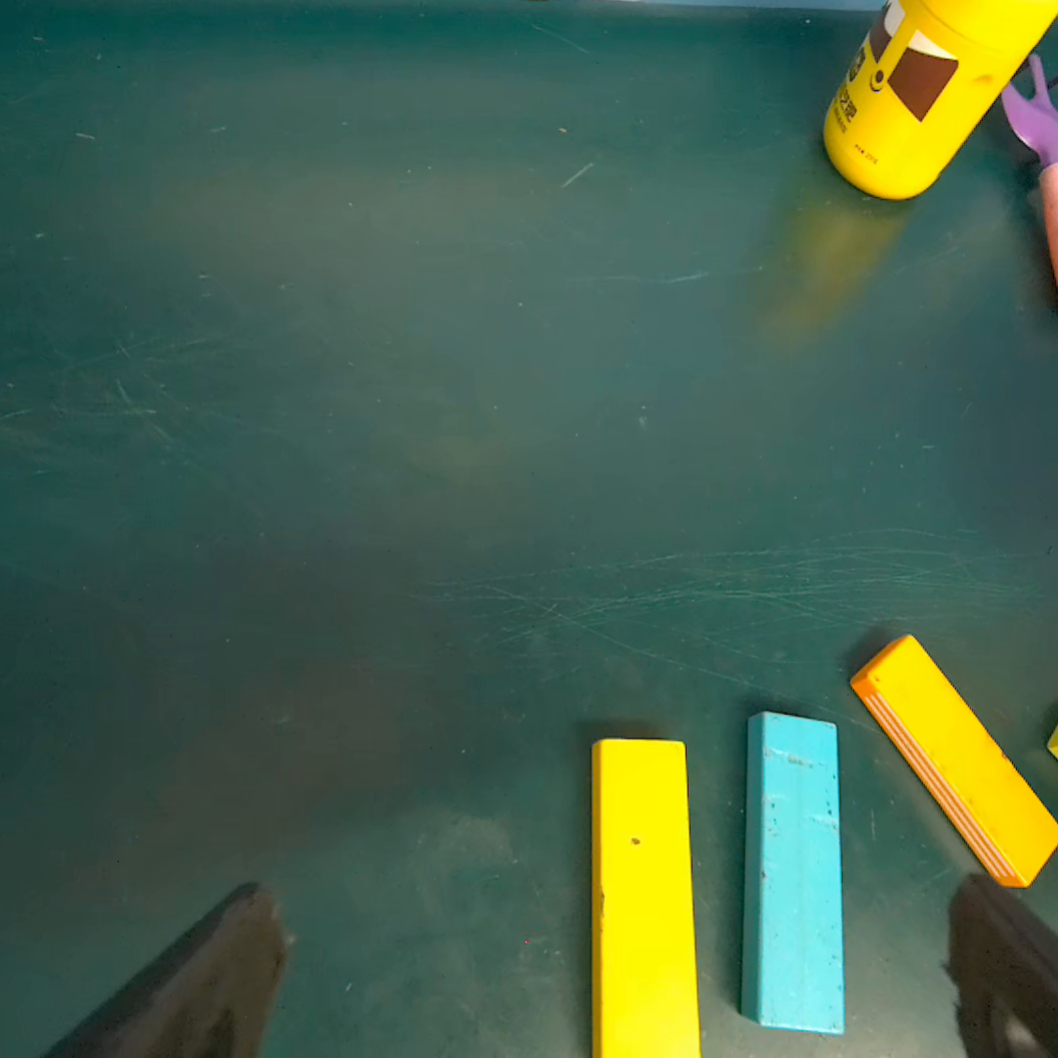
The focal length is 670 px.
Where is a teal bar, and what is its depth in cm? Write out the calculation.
Pixel: (796, 918)
Endpoints: (747, 873), (840, 873)
Apparent size = 840 - 747 = 93 px
Physical size: about 3.1 cm
Depth = focal length * physical size / apparent size = 670 * 3.1 / 93 = 22.3 cm
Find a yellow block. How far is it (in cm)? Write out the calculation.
Pixel: (642, 847)
Endpoints: (594, 899), (692, 898)
Apparent size = sqrt((692 - 594)^2 + (899 - 898)^2) = 98 px
Physical size: about 3.0 cm
Depth = focal length * physical size / apparent size = 670 * 3.0 / 98 = 20.5 cm
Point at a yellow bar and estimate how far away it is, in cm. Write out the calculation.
Pixel: (916, 705)
Endpoints: (928, 788), (993, 739)
Apparent size = sqrt((993 - 928)^2 + (788 - 739)^2) = 81 px
Physical size: about 3.0 cm
Depth = focal length * physical size / apparent size = 670 * 3.0 / 81 = 24.8 cm
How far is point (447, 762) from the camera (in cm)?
21.7
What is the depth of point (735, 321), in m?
0.312
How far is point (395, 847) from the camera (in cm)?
20.5
